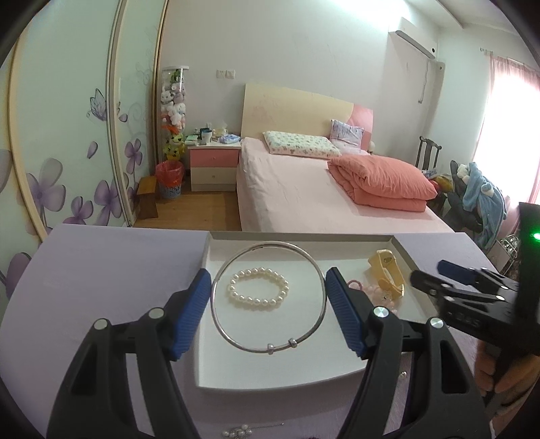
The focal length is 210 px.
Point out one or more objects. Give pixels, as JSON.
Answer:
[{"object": "silver bangle", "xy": [270, 348]}]

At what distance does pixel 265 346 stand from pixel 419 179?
1.450 metres

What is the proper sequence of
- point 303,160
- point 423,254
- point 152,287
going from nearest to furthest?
point 152,287 < point 423,254 < point 303,160

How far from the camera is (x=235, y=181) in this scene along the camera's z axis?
6.172 feet

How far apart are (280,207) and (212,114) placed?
4.516 ft

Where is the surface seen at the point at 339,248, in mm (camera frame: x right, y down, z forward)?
(113, 45, 323)

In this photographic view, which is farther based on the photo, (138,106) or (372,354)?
(138,106)

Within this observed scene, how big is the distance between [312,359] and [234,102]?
2.076 m

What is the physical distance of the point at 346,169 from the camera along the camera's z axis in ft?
4.416

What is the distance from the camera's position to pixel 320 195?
118.3cm

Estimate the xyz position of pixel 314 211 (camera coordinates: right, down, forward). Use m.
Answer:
(0.227, -0.046, 1.029)

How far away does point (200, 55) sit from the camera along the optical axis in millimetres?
1404

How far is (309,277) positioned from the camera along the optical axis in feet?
0.917

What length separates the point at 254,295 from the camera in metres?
0.243

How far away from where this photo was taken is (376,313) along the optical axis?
0.067 meters

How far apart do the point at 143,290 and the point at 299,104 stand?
6.827 ft

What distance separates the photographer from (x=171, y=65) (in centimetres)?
138.4
